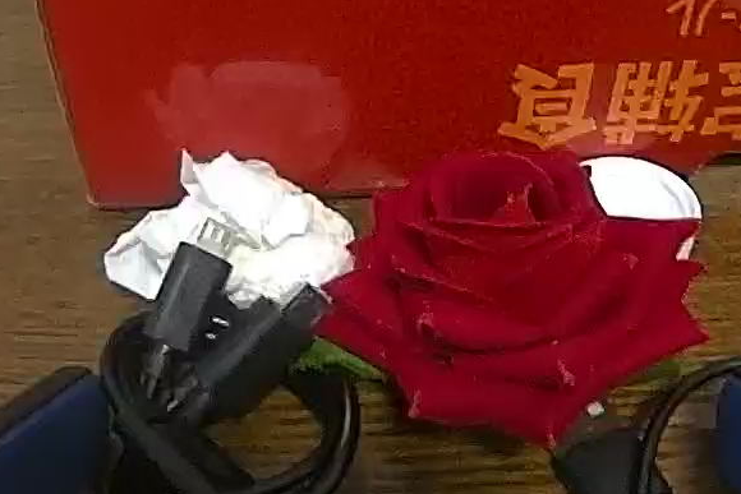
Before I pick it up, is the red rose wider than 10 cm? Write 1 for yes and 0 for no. 0
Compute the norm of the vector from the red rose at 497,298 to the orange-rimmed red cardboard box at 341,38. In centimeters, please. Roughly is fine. about 6 cm
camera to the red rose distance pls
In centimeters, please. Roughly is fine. about 14 cm
